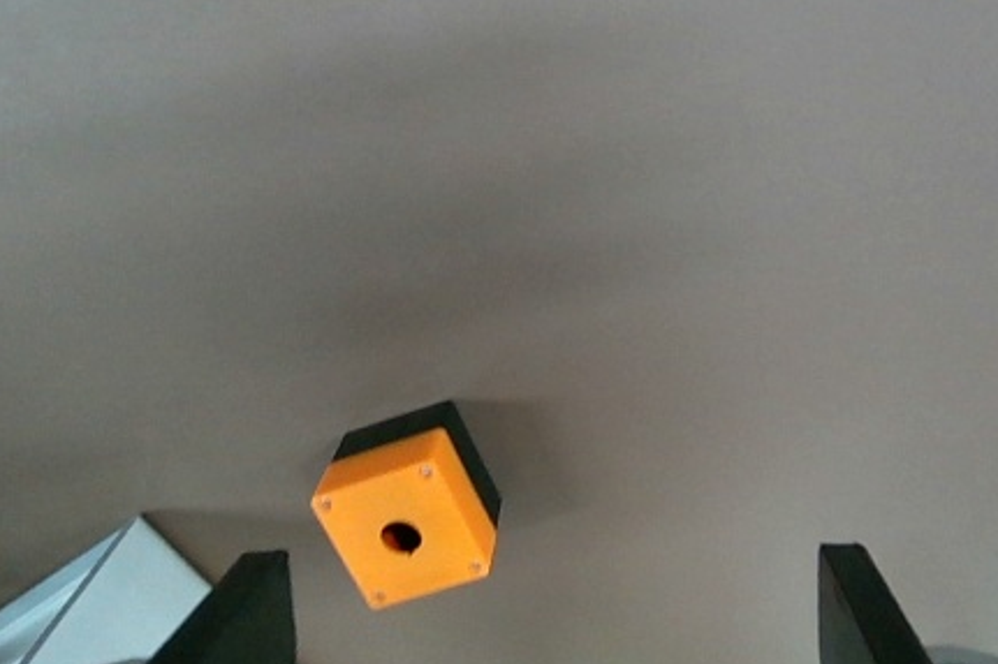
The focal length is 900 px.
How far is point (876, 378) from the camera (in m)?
0.510
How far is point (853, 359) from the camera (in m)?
0.506
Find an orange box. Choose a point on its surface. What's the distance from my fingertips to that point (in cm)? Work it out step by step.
Where the fingertips would meet: at (555, 563), depth ~ 16.4 cm
Orange box: at (406, 500), depth ~ 46.2 cm
Ahead = object depth - fingertip depth = 46.2 - 16.4 = 29.8 cm
Right of the fingertips ~ -9.7 cm
Down from the fingertips ~ 7.7 cm
Total distance = sqrt(ahead**2 + right**2 + down**2) = sqrt(29.8**2 + (-9.7)**2 + 7.7**2) = 32.3 cm
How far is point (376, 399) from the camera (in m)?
0.514
